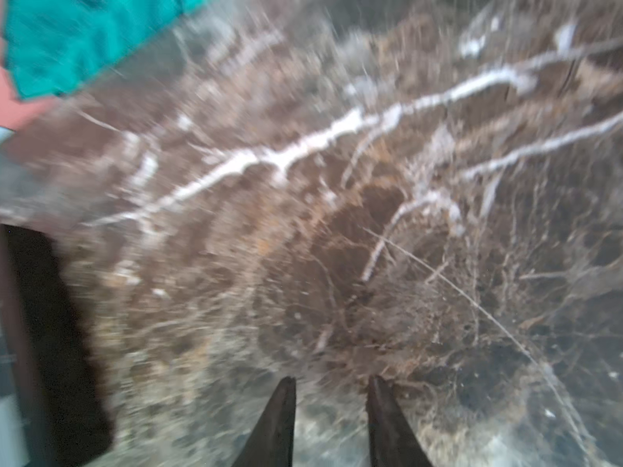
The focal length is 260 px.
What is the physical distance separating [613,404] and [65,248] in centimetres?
30.7

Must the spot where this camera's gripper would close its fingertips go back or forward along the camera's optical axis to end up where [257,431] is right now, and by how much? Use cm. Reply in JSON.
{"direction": "back", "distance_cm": 2.6}

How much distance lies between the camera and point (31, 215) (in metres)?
0.209

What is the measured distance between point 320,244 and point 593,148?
0.135 metres

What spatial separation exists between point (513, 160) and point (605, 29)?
0.255ft

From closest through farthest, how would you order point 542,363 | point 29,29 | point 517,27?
point 542,363 < point 517,27 < point 29,29

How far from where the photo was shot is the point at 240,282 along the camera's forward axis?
0.148 metres

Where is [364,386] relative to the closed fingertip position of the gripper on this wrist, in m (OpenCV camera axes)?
(0.018, 0.013, 0.024)

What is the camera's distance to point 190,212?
0.554 feet

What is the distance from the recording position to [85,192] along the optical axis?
0.652ft

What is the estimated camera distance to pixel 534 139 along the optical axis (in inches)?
4.76

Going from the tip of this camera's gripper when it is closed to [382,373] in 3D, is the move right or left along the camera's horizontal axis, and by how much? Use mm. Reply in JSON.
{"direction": "right", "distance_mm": 26}

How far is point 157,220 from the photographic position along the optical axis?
0.573ft

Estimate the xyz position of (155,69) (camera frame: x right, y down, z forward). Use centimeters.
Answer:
(-11.6, -11.5, 20.8)

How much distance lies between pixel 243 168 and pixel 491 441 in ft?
0.576

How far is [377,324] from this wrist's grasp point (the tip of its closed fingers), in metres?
0.040

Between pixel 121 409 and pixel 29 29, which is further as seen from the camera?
pixel 29 29

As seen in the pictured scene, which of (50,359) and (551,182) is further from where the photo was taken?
(50,359)

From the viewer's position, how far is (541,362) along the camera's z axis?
0.331 ft

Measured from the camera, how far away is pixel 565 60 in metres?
0.125

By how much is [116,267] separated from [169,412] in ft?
0.297

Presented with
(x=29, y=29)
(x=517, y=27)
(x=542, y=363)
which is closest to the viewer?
(x=542, y=363)

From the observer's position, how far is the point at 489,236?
4.61 inches

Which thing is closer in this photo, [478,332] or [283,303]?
[478,332]

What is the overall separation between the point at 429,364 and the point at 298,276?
0.073 m

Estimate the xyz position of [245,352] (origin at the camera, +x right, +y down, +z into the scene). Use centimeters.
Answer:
(-3.4, 5.8, 13.8)

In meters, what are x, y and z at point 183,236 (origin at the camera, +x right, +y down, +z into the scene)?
(-0.077, 0.002, 0.166)
